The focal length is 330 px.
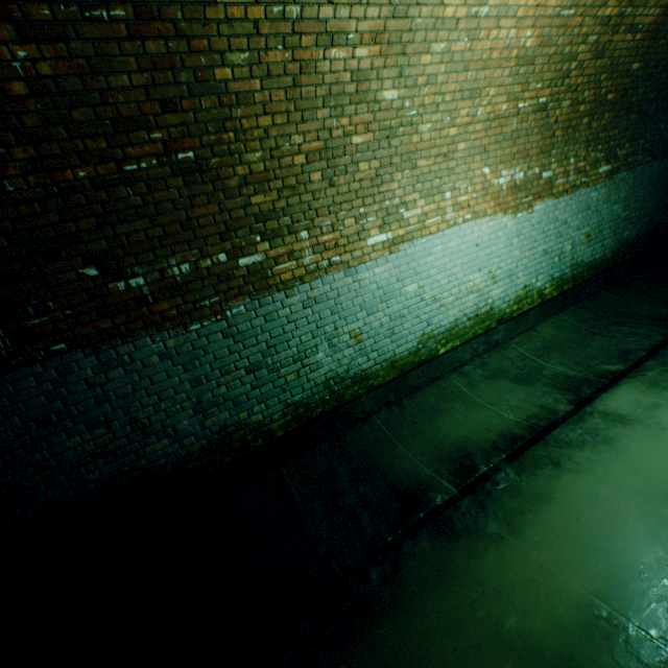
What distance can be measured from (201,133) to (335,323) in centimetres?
230

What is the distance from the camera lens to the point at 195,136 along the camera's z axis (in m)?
2.91

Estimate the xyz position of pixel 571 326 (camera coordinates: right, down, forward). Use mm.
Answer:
(3785, -125, 5324)

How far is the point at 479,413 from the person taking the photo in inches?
159

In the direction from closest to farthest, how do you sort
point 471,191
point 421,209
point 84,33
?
point 84,33 < point 421,209 < point 471,191

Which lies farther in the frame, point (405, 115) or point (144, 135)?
point (405, 115)

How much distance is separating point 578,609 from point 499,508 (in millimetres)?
871

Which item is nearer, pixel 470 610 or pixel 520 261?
pixel 470 610

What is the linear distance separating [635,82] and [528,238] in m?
3.40

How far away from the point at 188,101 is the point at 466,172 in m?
3.55

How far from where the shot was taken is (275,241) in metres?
3.59

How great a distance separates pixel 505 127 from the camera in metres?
4.68

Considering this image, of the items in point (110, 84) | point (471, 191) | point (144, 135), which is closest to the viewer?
point (110, 84)

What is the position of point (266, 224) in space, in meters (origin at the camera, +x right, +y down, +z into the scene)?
(-0.71, -1.15, 3.52)

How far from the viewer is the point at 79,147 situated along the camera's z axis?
2.57 meters

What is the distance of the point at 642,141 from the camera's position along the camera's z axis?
6402 mm

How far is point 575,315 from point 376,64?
15.8 feet

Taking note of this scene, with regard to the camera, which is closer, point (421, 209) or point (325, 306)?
point (325, 306)

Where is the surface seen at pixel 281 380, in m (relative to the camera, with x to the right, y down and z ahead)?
(-0.60, 0.53, 3.82)

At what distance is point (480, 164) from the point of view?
4.68 meters

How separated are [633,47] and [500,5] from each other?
338cm

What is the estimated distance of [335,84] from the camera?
3238 mm

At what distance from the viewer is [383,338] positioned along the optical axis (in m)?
4.37
